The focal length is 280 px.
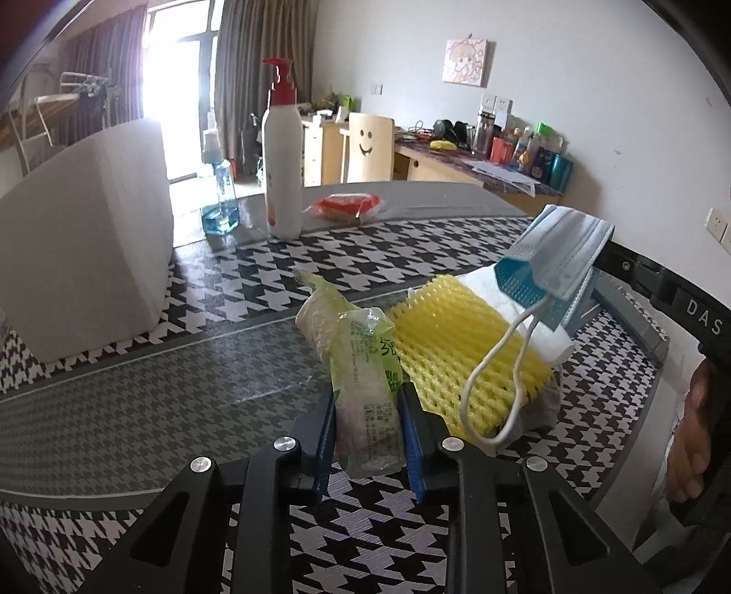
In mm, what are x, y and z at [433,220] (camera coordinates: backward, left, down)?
(-354, -89, -131)

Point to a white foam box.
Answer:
(82, 238)

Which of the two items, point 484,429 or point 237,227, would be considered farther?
point 237,227

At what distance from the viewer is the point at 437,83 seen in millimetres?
1104

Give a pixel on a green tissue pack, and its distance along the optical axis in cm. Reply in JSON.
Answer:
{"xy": [365, 379], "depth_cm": 9.1}

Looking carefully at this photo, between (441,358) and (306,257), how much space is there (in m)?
0.170

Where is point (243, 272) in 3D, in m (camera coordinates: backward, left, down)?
(-0.234, 0.111, -0.041)

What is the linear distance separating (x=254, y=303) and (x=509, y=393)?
185 mm

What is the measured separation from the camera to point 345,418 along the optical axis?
8.8 cm

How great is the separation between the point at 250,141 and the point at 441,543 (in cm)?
313.7

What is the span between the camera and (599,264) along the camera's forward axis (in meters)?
0.088

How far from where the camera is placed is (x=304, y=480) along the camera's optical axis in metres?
0.064

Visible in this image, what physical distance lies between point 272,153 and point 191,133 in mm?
3489

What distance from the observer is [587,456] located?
0.131m

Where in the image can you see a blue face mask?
(557, 270)

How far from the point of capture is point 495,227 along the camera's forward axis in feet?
1.219

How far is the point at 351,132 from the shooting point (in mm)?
1001

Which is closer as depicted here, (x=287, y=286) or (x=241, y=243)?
(x=287, y=286)

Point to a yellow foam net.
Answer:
(462, 347)

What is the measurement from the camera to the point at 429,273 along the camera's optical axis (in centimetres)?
25.8

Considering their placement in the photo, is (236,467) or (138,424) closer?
(236,467)

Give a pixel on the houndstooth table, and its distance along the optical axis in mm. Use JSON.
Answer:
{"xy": [136, 365], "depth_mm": 148}
